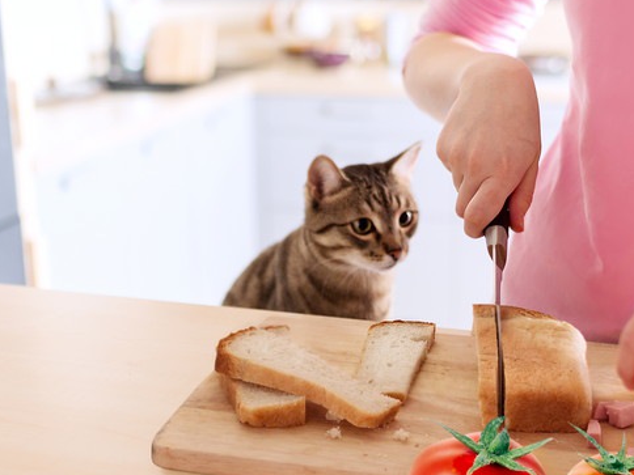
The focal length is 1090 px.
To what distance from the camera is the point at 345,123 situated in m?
3.59

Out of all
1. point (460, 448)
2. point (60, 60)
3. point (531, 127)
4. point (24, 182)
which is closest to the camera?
point (460, 448)

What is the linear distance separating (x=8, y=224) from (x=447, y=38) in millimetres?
1439

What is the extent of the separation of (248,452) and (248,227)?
2959 millimetres

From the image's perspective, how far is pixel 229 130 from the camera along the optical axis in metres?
3.55

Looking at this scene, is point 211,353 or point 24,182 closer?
point 211,353

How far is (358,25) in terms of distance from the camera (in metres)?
4.18

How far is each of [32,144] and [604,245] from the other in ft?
5.52

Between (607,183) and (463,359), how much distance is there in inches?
10.3

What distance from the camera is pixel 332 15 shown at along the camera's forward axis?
4385mm

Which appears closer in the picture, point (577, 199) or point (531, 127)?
point (531, 127)

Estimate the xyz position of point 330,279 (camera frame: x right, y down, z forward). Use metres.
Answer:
(0.02, 0.05, 1.40)

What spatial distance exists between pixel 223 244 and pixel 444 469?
9.55ft

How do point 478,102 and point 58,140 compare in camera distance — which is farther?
point 58,140

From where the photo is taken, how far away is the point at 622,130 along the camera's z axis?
3.79 feet

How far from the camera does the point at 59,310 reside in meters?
1.26

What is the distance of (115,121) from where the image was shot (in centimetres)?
294

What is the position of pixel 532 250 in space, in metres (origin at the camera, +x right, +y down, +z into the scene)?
(0.25, 0.02, 1.28)

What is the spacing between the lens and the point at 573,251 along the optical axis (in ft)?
4.05

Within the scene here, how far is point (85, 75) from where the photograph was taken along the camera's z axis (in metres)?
3.70

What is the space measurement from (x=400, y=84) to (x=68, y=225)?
125 centimetres

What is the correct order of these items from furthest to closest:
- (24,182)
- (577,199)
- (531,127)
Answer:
(24,182) > (577,199) > (531,127)

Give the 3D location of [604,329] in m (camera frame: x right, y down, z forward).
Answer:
(0.32, 0.10, 1.21)
